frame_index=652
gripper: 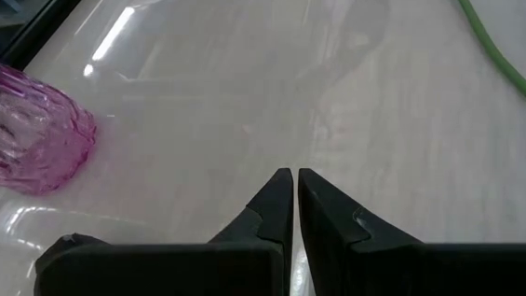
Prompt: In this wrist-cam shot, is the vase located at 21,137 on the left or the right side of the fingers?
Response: Left

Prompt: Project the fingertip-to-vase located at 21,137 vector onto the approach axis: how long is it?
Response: About 52 millimeters

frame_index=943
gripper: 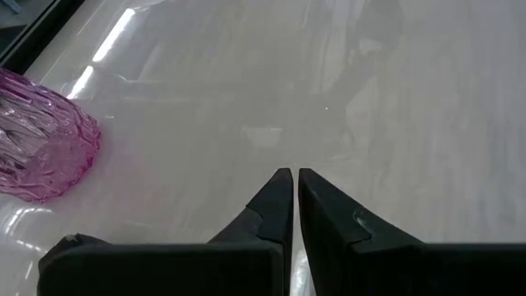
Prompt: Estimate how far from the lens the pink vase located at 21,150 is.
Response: About 159 millimeters

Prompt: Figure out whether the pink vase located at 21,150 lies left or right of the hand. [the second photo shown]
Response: Left

